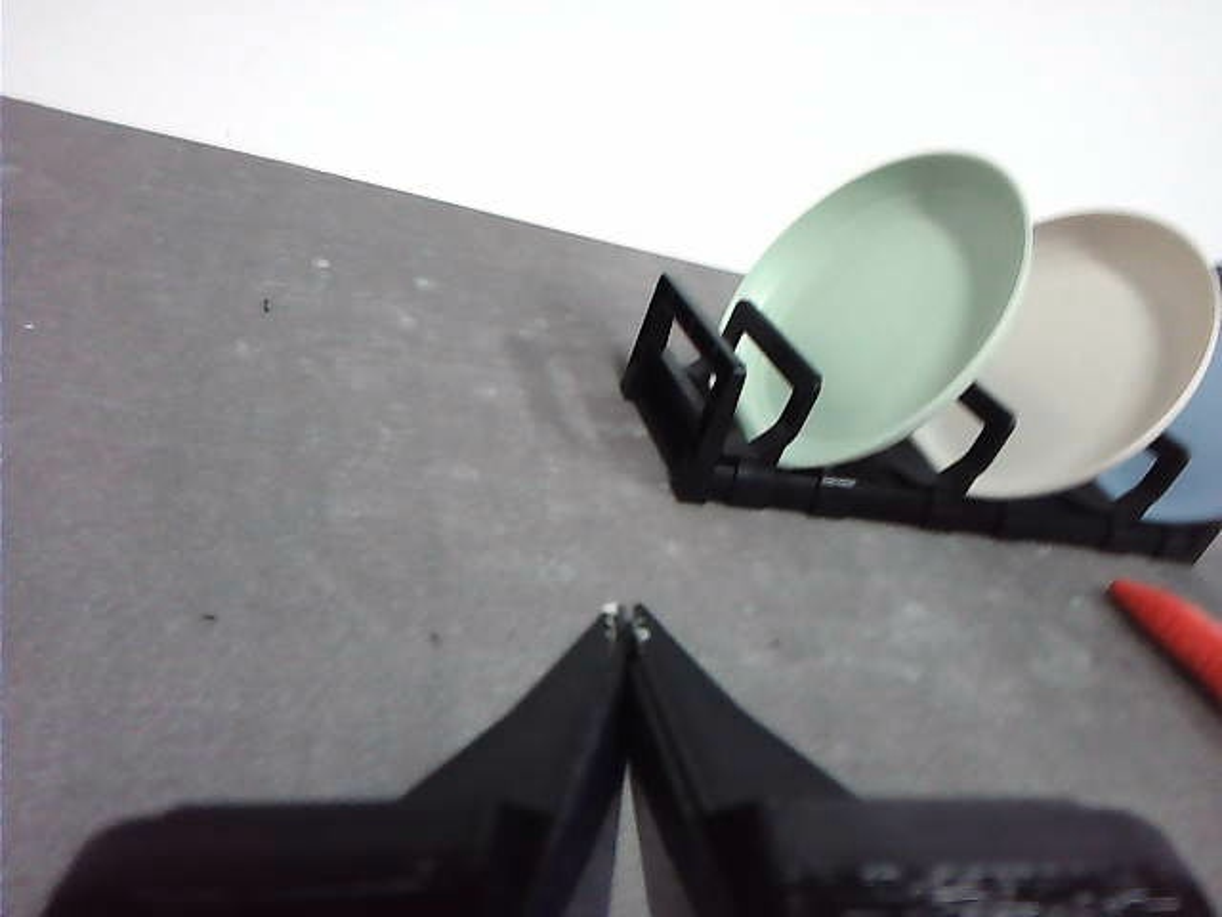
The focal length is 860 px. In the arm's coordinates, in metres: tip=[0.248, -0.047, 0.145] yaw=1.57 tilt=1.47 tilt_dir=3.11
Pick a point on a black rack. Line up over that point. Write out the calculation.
Black rack: pixel (684, 402)
Going straight down, the gripper lands: below the picture
Gap right in the picture ≈ 0.061 m
Gap up in the picture ≈ 0.327 m
Picture right, in the arm's axes = (cos(yaw), sin(yaw)) = (cos(1.57), sin(1.57)) = (0.001, 1.000)
Picture up, in the arm's axes = (-sin(yaw), cos(yaw)) = (-1.000, 0.001)
Move = gap right × picture right + gap up × picture up = 0.061 × (0.001, 1.000) + 0.327 × (-1.000, 0.001) = (-0.327, 0.061) m
Target = tip + move = (0.248, -0.047) + (-0.327, 0.061) = (-0.079, 0.014) m
Distance to move = √((-0.327)² + 0.061²) = 0.333 m
Lined up before the move (within 0.02 m)? 0.333 ≥ 0.02, so no
